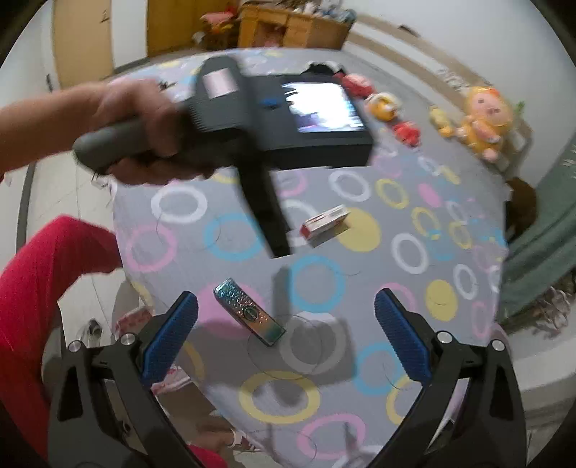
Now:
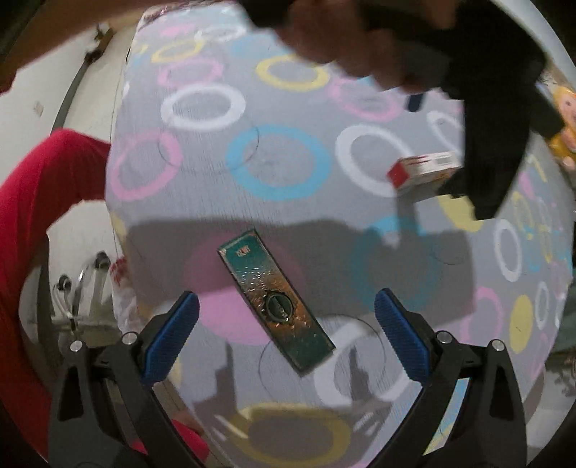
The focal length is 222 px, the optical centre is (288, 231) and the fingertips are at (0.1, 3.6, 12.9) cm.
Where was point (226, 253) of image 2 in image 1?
[218, 292]
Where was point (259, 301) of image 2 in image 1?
[240, 312]
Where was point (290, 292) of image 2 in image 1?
[255, 306]
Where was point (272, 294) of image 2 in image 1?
[246, 308]
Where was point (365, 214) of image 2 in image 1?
[289, 258]
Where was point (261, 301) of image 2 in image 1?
[241, 312]
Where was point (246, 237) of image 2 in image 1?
[227, 282]
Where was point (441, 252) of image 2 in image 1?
[343, 269]
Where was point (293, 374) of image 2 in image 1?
[267, 351]
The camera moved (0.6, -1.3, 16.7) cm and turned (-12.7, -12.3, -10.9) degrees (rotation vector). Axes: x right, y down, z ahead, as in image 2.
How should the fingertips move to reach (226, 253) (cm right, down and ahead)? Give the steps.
Same point in image 1: (218, 292)
Lens distortion: too large to triangulate
Estimated depth ≈ 16.4 cm
Right of the camera = (x - centre x) · depth / focal length = (226 - 288) · 16.4 / 222 = -4.6 cm
Down from the camera = (y - centre y) · depth / focal length = (253 - 231) · 16.4 / 222 = 1.6 cm
From the fingertips = (right, down, depth) - fingertips = (-4.6, 1.6, 16.4) - (0.1, 3.6, 12.9) = (-4.7, -2.0, 3.5) cm
Would the fingertips close on that exact spot? no
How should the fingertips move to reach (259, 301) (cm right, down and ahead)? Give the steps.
Same point in image 1: (240, 312)
Lens distortion: too large to triangulate
Estimated depth ≈ 15.6 cm
Right of the camera ≈ -2.1 cm
Down from the camera ≈ 5.1 cm
From the fingertips = (right, down, depth) - fingertips = (-2.1, 5.1, 15.6) - (0.1, 3.6, 12.9) = (-2.2, 1.5, 2.7) cm
Would the fingertips close on that exact spot? no
